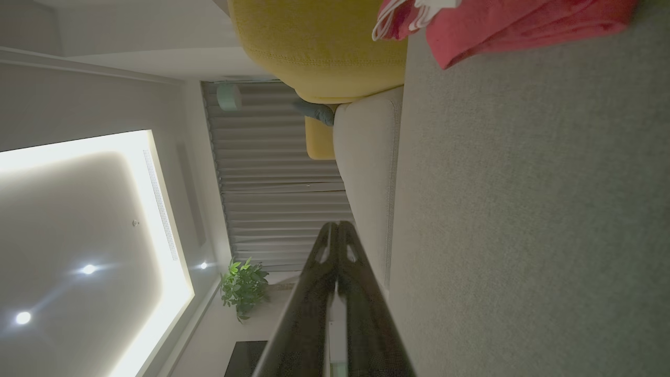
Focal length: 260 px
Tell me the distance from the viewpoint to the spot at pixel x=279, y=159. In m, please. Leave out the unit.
3.80
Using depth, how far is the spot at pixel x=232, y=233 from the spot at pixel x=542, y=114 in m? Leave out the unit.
4.49
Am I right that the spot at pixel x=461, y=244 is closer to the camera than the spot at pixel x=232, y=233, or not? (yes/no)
yes
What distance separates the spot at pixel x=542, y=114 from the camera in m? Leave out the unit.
0.13
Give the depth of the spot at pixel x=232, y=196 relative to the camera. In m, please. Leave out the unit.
4.00
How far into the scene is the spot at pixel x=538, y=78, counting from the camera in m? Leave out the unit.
0.13
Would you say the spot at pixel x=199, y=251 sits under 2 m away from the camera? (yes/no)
no
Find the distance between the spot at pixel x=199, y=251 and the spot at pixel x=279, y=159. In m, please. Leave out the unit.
1.84
